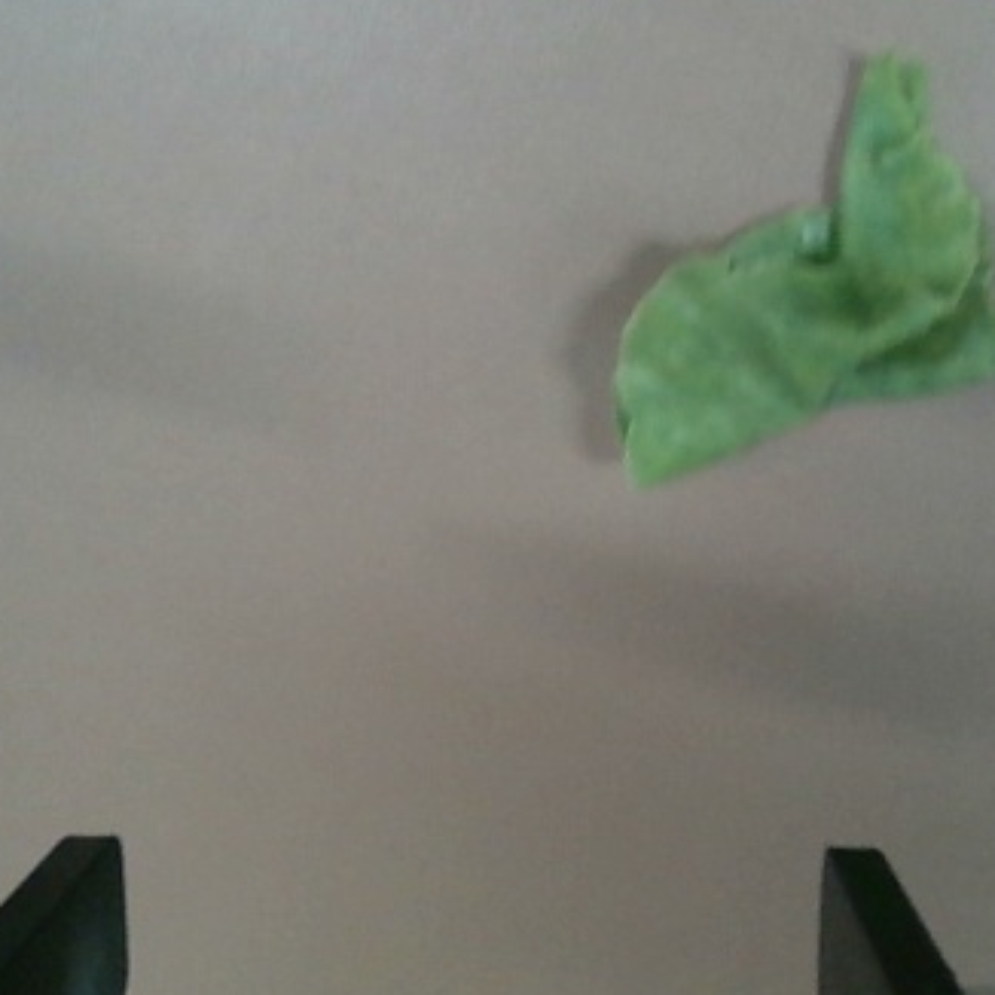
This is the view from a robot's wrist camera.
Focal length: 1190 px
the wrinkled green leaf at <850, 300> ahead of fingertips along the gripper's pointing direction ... 0.155 metres.
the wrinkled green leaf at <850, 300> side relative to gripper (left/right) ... Right.
